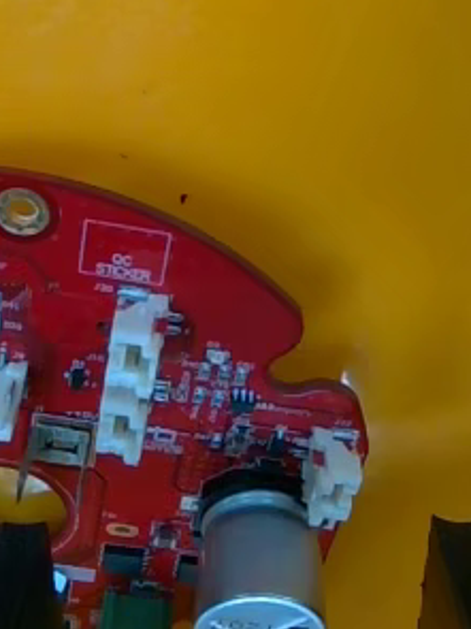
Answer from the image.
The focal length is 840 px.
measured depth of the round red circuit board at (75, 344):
10.2 cm
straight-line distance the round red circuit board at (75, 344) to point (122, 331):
1.0 cm
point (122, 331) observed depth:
9.5 cm
